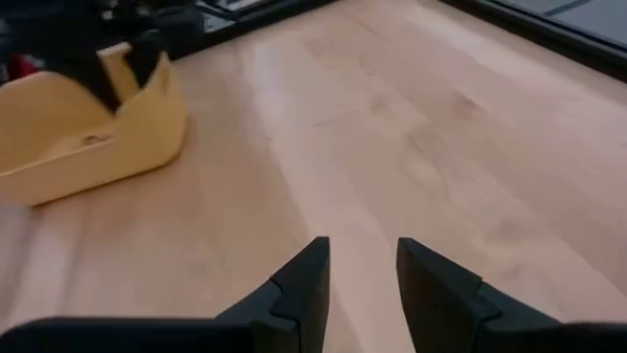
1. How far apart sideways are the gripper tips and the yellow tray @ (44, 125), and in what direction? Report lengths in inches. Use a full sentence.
Measured left/right from the fingertips, the yellow tray @ (44, 125) sits 13.3 inches left.
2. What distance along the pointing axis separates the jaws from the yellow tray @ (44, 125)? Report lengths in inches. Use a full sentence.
Projected onto the approach axis, the distance from the fingertips to the yellow tray @ (44, 125) comes to 11.1 inches.
